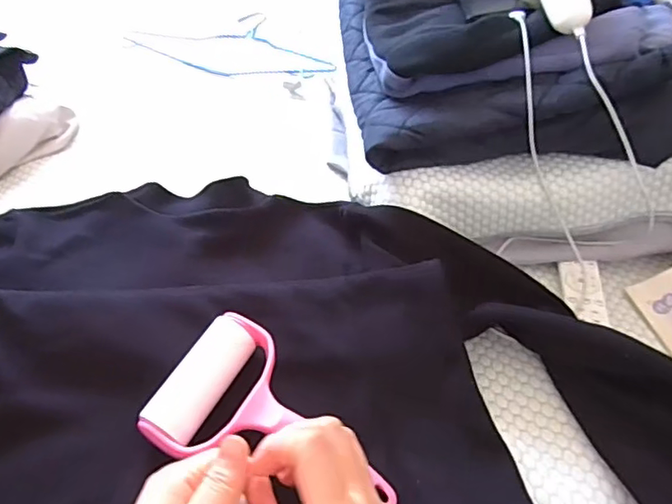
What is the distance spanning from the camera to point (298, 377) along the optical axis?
0.477 m

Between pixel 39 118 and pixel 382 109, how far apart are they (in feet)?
1.429

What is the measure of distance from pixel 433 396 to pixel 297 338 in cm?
12.1

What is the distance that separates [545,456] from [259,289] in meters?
0.275

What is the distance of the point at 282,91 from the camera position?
2.773 ft

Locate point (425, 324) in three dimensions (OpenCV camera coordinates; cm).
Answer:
(7.4, 6.0, 49.1)

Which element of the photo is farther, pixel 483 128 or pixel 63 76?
pixel 63 76

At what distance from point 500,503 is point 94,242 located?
17.65 inches

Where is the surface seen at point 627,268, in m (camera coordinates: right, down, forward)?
(0.309, 0.016, 0.638)

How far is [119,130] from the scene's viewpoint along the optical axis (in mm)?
759

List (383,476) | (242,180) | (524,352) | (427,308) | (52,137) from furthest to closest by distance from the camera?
(52,137) > (242,180) > (524,352) > (427,308) > (383,476)

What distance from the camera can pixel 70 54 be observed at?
0.840 metres

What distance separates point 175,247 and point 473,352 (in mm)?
320

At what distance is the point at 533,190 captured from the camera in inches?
23.25

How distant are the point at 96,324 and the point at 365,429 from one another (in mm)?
244

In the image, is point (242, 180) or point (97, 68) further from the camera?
point (97, 68)

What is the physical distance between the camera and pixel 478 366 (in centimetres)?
52.4

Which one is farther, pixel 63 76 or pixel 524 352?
pixel 63 76

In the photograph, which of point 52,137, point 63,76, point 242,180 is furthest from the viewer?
point 63,76

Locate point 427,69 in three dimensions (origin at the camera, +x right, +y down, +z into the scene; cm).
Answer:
(9.4, -19.3, 59.3)

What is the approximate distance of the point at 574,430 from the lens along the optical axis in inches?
19.30

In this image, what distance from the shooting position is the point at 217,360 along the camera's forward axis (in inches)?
18.06

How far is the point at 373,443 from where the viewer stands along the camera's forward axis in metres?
0.450
